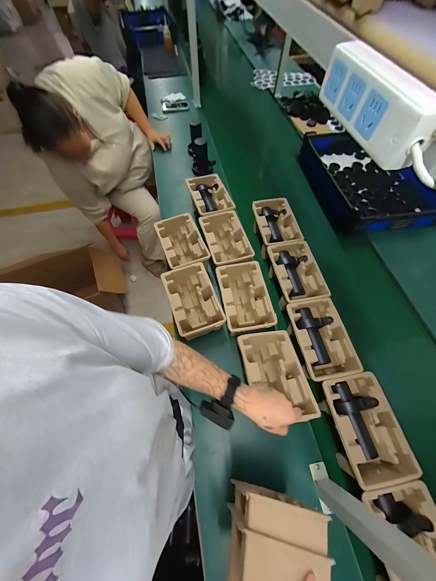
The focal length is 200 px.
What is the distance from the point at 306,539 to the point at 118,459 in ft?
1.147

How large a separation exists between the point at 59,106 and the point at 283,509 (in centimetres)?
121.2

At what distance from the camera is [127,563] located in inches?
6.64

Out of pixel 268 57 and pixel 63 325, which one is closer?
pixel 63 325

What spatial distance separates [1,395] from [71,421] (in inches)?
2.11

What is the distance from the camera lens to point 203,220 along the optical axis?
31.12 inches

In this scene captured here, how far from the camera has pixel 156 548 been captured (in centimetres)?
19.7

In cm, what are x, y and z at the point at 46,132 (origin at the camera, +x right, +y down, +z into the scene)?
(-58.7, -53.6, 71.2)

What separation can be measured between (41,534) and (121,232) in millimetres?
1647

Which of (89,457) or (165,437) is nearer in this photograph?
(89,457)

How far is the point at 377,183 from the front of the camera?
0.993 meters

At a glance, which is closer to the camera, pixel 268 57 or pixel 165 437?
pixel 165 437

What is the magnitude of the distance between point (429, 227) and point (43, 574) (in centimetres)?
126.7

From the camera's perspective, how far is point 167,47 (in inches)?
68.26

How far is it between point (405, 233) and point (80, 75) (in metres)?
1.346

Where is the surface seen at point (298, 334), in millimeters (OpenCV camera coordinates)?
(233, 129, 591)

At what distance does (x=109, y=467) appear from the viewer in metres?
0.181

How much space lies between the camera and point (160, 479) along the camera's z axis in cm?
24.5

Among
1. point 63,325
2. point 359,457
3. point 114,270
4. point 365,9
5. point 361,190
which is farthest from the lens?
point 114,270

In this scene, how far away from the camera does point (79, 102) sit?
2.577 feet

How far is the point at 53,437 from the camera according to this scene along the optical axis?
15.1cm

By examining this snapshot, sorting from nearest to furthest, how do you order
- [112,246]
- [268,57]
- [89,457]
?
[89,457] < [112,246] < [268,57]

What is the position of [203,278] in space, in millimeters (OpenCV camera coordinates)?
(-49, -37, 673)
